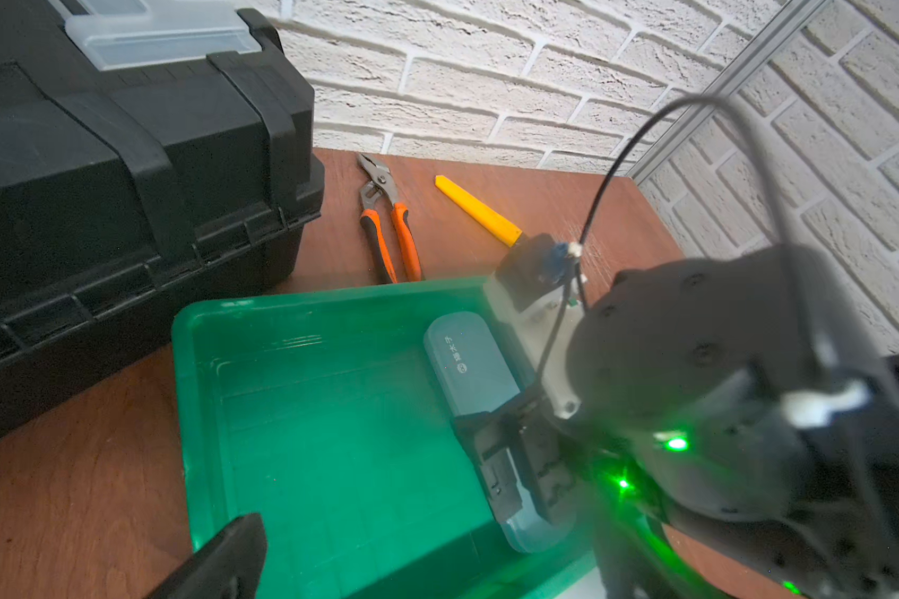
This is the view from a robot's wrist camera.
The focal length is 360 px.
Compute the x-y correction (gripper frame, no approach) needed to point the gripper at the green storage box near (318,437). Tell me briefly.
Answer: Move 9.1 cm left and 11.7 cm down.
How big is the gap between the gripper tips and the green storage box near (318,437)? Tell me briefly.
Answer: My estimate: 21.2 cm.
